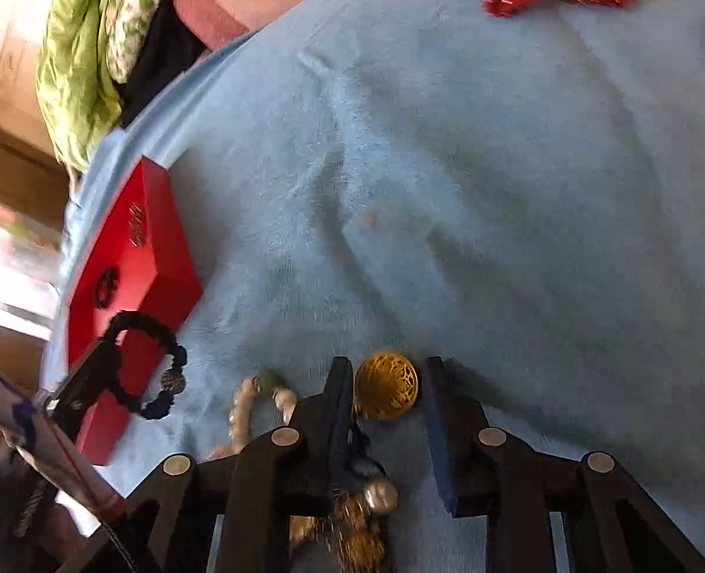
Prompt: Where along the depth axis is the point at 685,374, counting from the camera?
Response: I'd estimate 66 mm.

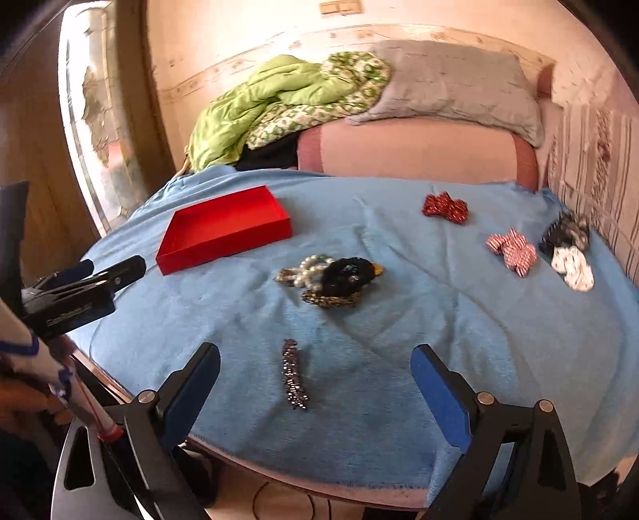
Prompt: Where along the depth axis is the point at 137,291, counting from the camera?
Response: I'd estimate 327 mm.

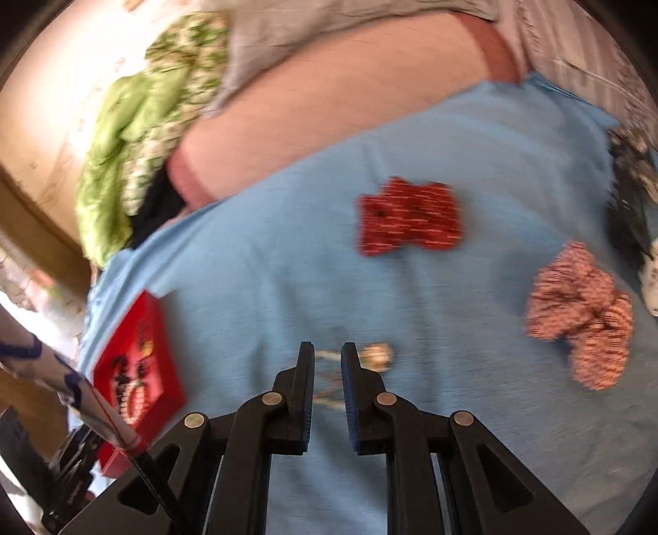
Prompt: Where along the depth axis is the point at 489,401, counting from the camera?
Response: I'd estimate 117 mm.

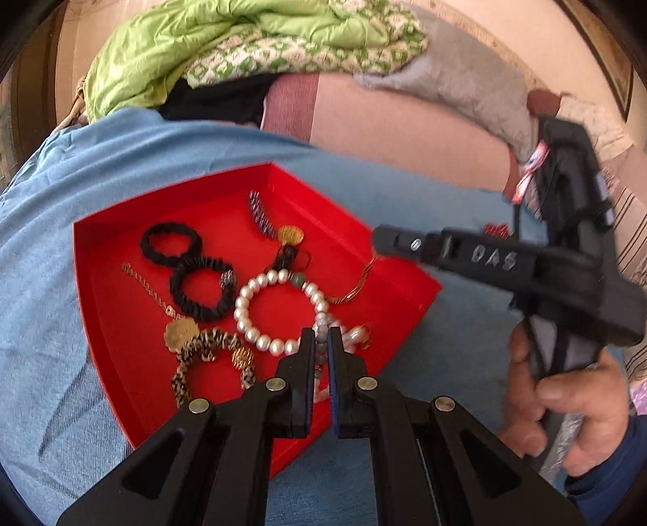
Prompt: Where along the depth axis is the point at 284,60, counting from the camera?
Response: I'd estimate 366 mm.

